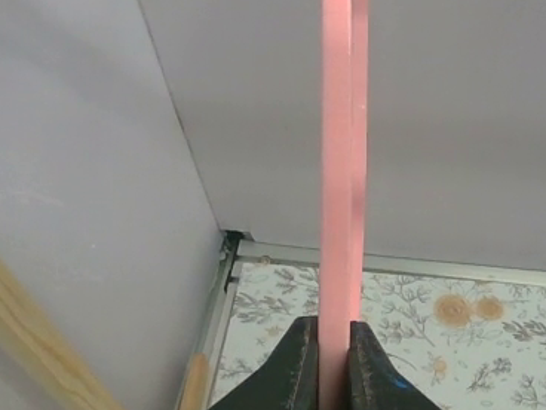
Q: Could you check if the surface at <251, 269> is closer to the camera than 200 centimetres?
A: Yes
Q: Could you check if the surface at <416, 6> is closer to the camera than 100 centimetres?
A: Yes
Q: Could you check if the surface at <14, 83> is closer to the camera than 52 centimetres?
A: Yes
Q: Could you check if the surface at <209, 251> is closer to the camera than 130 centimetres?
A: Yes
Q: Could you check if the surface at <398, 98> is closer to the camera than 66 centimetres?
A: Yes
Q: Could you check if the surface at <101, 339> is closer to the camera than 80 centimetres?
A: Yes
